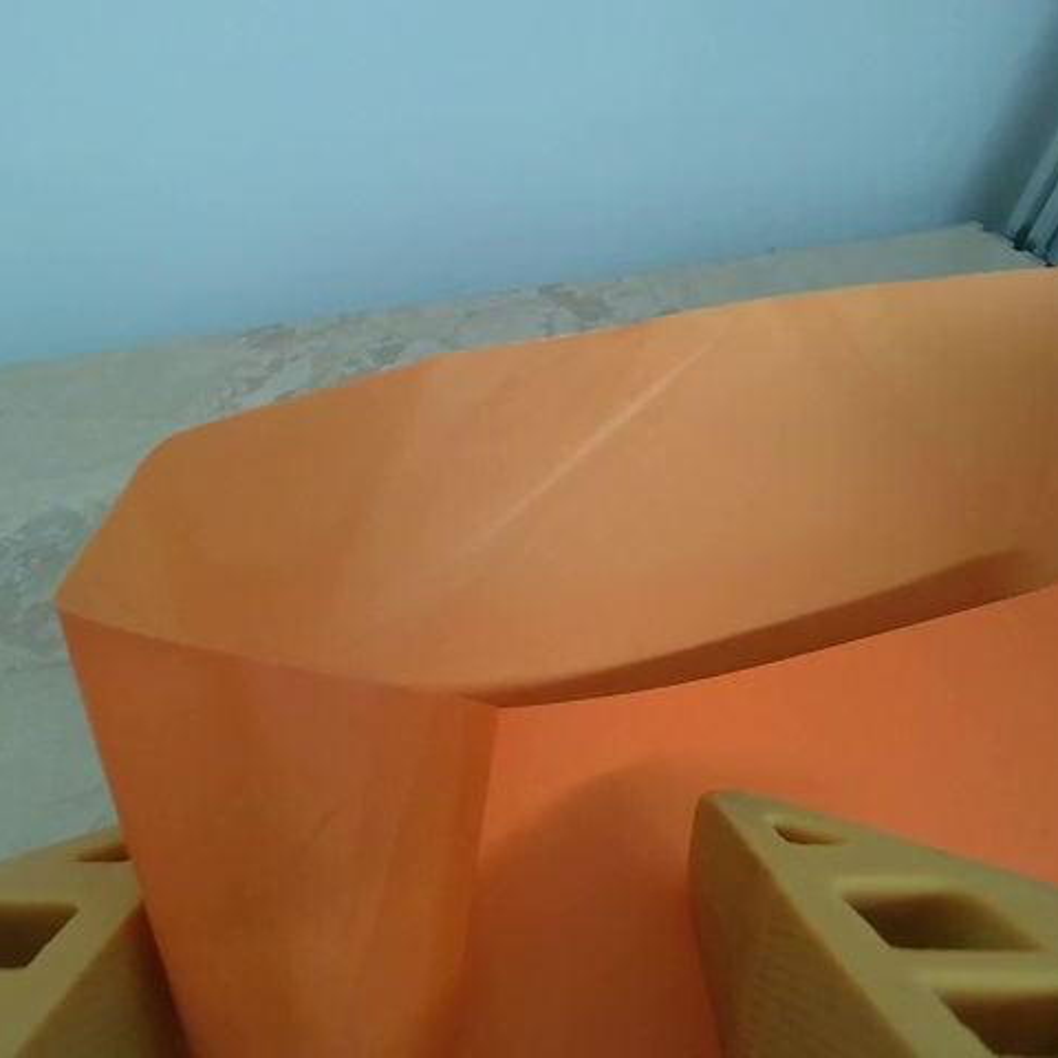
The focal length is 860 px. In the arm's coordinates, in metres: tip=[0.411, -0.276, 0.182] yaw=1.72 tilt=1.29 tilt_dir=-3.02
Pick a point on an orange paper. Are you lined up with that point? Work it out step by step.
Orange paper: at (677, 501)
Spot straight below the gripper: below the picture
Offset right in the picture ≈ 0.033 m
Offset up in the picture ≈ 0.051 m
Picture right, in the arm's axes = (cos(yaw), sin(yaw)) = (cos(1.72), sin(1.72)) = (-0.149, 0.989)
Picture up, in the arm's axes = (-sin(yaw), cos(yaw)) = (-0.989, -0.149)
Move = offset right × picture right + offset up × picture up = 0.033 × (-0.149, 0.989) + 0.051 × (-0.989, -0.149) = (-0.055, 0.025) m
New position = tip + move = (0.411, -0.276) + (-0.055, 0.025) = (0.356, -0.251) m
Distance to move = √((-0.055)² + 0.025²) = 0.060 m
Lined up (within 0.02 m)? 0.060 ≥ 0.02, so no
